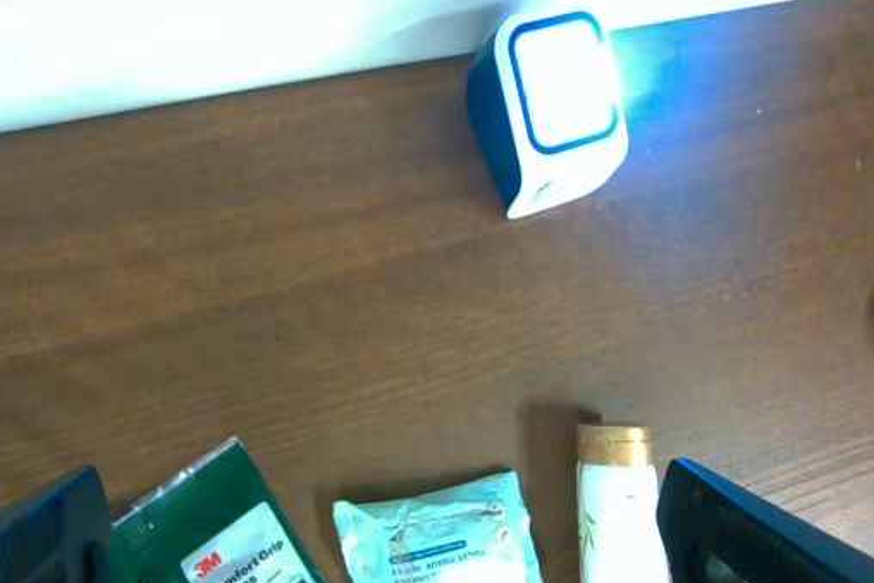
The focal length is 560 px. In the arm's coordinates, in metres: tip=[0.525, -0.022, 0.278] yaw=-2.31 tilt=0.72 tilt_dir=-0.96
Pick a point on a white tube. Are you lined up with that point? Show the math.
White tube: pixel (623, 563)
Spot straight below the gripper: (306, 448)
Offset right in the picture ≈ 0.203 m
Offset up in the picture ≈ -0.071 m
Picture right, in the arm's axes = (cos(yaw), sin(yaw)) = (cos(-2.31), sin(-2.31)) = (-0.674, -0.739)
Picture up, in the arm's axes = (-sin(yaw), cos(yaw)) = (0.739, -0.674)
Move = offset right × picture right + offset up × picture up = 0.203 × (-0.674, -0.739) + (-0.071) × (0.739, -0.674) = (-0.189, -0.102) m
Goal = tip + move = (0.525, -0.022) + (-0.189, -0.102) = (0.336, -0.124) m
Distance to move = √((-0.189)² + (-0.102)²) = 0.215 m
Lined up (within 0.02 m)? 0.215 ≥ 0.02, so no
